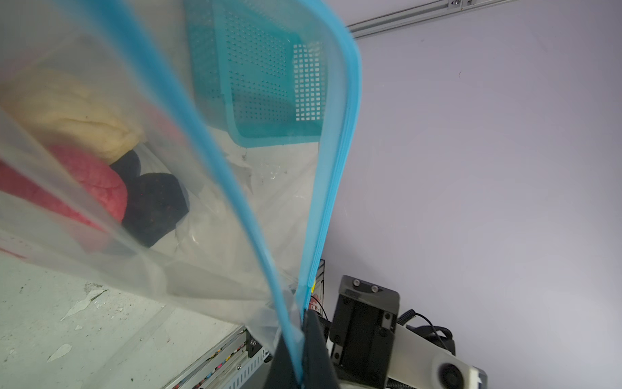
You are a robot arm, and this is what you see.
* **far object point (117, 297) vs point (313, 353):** point (117, 297)
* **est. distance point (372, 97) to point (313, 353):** 779 millimeters
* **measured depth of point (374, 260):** 800 millimeters
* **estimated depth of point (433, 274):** 726 millimeters
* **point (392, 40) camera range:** 704 millimeters
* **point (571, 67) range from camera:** 551 millimeters
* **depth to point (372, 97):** 745 millimeters
